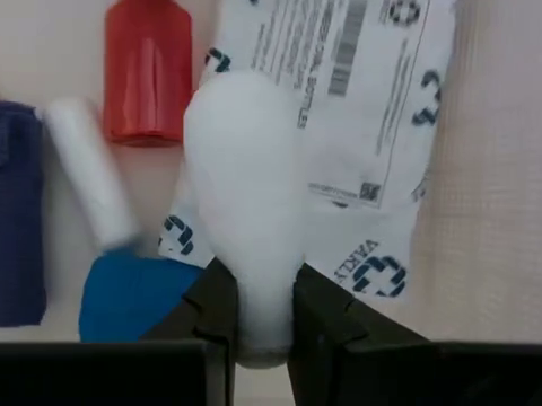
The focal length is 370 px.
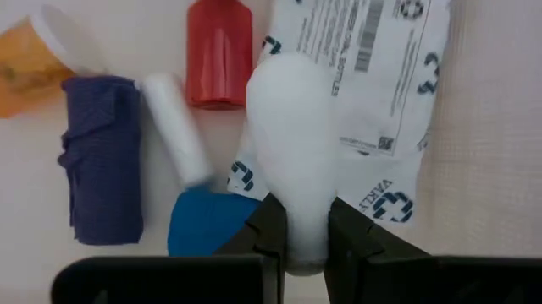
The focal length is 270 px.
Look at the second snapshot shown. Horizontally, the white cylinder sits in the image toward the left.
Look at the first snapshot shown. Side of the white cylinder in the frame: left.
